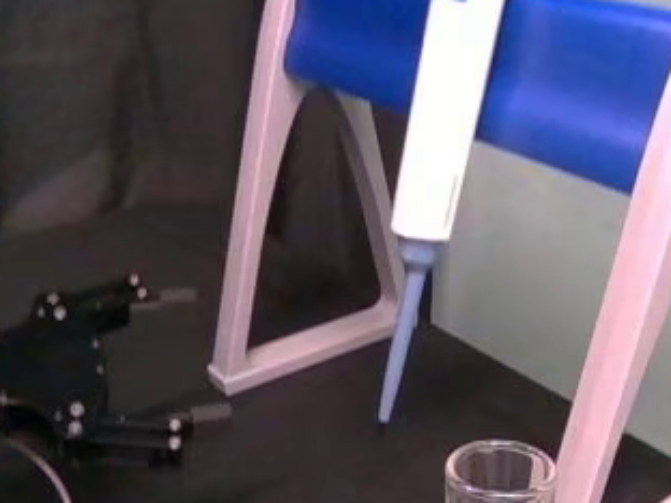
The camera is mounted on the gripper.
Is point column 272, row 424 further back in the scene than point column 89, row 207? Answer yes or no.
No
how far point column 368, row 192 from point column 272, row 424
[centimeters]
17.4 cm
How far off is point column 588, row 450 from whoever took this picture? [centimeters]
33.4 cm
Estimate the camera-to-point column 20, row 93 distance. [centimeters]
77.0 cm
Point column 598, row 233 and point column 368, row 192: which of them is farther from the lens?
Point column 598, row 233
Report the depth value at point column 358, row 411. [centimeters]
56.0 cm
